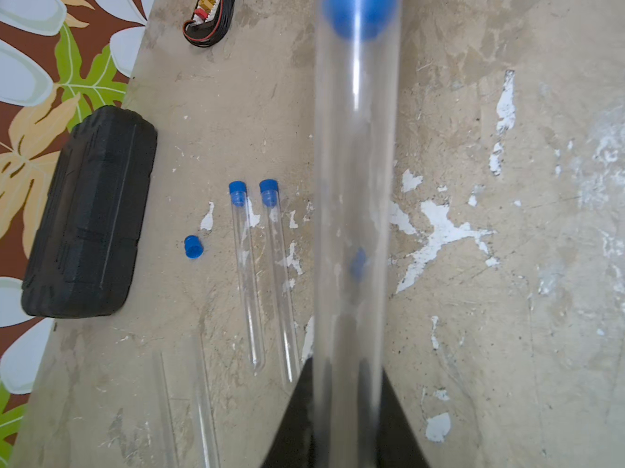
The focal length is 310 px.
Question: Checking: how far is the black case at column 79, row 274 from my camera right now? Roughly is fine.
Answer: The black case at column 79, row 274 sits about 336 mm away.

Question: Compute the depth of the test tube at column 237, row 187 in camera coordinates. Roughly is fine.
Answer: Depth: 307 mm.

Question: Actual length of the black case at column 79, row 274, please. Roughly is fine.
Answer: around 241 mm

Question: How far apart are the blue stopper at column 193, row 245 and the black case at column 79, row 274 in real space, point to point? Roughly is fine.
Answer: About 135 mm apart.

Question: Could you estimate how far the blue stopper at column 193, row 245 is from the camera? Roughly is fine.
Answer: 321 mm from the camera.

